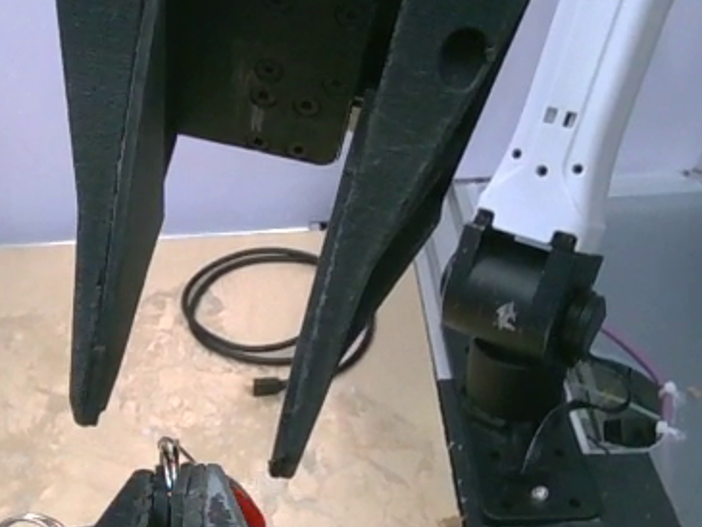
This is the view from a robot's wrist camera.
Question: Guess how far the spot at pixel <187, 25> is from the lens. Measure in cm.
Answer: 16 centimetres

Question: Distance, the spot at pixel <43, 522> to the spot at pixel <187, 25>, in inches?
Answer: 17 inches

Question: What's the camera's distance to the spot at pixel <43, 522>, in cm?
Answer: 50 centimetres

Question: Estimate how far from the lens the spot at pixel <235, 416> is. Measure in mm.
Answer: 586 millimetres

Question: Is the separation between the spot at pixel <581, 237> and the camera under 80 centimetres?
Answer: yes

